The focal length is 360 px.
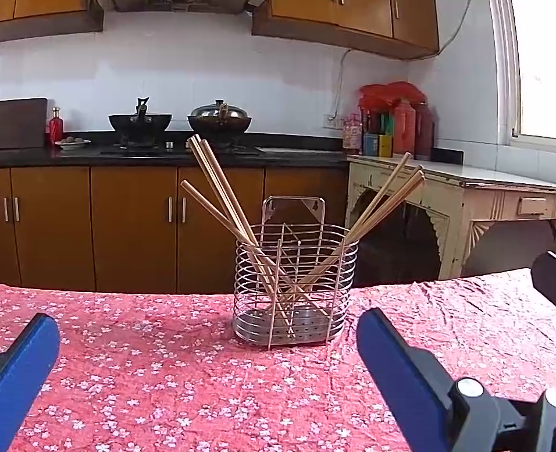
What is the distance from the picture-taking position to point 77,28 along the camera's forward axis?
1.504 meters

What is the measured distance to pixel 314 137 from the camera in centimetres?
216.2

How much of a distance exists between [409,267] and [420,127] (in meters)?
1.018

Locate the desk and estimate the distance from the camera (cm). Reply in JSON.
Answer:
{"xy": [152, 444], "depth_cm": 24.1}

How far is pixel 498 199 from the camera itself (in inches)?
37.28

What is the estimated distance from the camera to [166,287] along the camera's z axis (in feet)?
5.096

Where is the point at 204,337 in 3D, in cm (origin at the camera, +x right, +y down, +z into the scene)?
(-8.6, 13.7, 41.6)

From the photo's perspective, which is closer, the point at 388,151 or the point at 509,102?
the point at 509,102

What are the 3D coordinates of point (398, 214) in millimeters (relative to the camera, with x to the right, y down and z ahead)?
(636, -53, 1818)

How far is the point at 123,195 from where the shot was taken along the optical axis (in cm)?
138.7

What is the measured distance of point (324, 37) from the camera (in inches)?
74.78

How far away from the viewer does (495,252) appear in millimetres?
1636

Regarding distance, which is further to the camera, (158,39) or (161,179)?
(158,39)

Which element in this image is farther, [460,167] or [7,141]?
[7,141]

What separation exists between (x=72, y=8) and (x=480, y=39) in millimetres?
2117

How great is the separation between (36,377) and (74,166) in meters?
1.463

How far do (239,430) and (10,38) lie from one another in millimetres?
2256

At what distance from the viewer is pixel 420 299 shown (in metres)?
0.576
